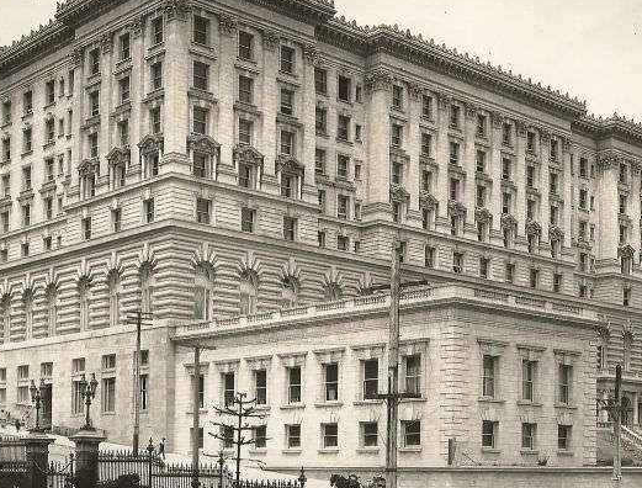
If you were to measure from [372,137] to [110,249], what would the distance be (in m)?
19.6

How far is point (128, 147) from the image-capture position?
215ft

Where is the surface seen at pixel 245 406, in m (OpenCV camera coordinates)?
(-3.57, 7.69, 57.84)

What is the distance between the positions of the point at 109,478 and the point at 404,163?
46.6 m

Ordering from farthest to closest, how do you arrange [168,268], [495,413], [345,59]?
[345,59]
[168,268]
[495,413]

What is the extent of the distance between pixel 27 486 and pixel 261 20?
1402 inches

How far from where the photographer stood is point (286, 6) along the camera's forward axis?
66.3m

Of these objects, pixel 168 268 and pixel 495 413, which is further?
pixel 168 268

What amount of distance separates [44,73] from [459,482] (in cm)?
3739

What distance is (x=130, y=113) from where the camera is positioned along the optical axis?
65401 mm

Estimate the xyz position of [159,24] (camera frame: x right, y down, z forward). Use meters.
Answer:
(-8.27, -11.27, 62.59)

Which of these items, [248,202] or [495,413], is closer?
[495,413]

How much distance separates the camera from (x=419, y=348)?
172 feet

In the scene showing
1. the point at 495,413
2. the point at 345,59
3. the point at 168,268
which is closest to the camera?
the point at 495,413

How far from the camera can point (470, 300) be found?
169 ft

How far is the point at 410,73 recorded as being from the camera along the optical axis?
3107 inches

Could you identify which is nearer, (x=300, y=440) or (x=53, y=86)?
(x=300, y=440)

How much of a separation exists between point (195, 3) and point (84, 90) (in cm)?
959

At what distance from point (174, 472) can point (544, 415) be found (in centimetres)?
2501

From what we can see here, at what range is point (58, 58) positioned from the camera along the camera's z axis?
6953 cm

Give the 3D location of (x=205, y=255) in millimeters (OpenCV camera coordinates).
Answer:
(-6060, 611, 63822)

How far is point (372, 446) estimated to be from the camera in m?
53.0

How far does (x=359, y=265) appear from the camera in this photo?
7331 centimetres
